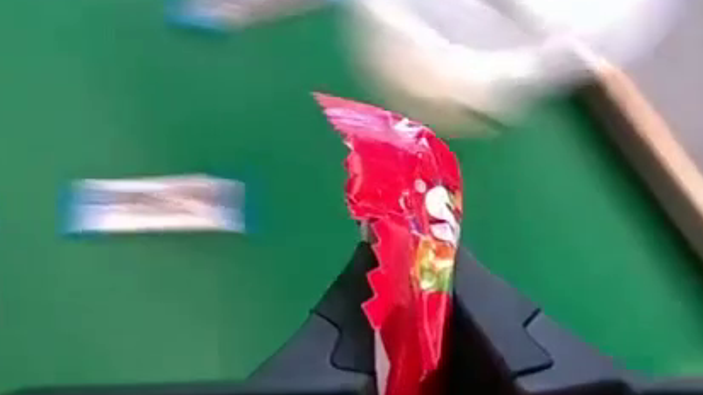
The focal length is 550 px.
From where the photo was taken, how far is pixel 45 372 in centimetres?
28.5

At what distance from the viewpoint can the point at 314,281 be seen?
311 millimetres

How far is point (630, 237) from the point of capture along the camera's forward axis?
0.335 metres

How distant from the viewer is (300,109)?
33.7 cm

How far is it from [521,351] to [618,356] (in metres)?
0.294

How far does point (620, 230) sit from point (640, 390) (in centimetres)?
33.1

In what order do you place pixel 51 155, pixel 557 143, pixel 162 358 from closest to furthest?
pixel 162 358
pixel 51 155
pixel 557 143

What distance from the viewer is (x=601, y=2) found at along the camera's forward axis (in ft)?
0.946

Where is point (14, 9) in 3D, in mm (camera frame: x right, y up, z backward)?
(-207, 116, -337)

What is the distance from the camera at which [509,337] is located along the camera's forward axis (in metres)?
0.067

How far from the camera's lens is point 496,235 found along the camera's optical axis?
0.328m

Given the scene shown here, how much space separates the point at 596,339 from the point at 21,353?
0.310 m

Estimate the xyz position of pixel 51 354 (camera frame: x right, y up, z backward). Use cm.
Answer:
(-15.3, -8.0, -28.8)

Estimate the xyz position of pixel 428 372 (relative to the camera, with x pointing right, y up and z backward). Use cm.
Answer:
(1.0, -2.3, -7.4)

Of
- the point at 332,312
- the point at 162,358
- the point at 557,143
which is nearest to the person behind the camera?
the point at 332,312

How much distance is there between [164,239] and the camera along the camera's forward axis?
309mm

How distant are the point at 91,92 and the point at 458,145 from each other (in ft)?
0.733

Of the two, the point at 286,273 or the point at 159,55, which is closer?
the point at 286,273

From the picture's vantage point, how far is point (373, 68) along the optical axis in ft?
1.093

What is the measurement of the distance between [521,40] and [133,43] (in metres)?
0.247

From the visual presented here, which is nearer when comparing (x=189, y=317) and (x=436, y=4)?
(x=189, y=317)

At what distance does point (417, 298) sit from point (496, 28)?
1.063 ft

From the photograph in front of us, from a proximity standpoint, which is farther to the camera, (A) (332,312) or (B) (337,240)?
(B) (337,240)
